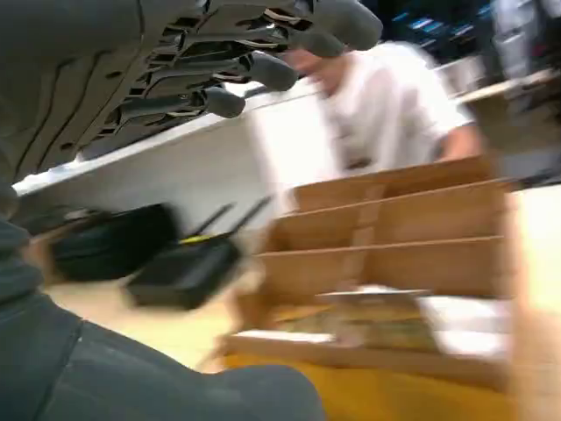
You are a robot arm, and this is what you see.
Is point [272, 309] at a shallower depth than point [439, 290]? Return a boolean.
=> False
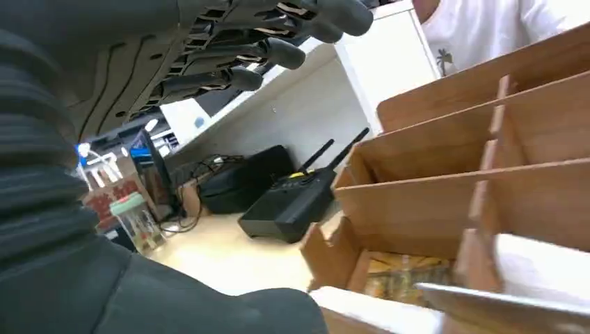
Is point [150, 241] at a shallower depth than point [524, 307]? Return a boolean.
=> False
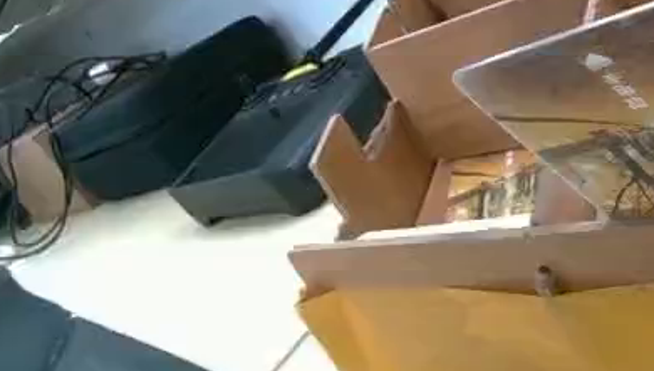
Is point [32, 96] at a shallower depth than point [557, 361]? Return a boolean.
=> False
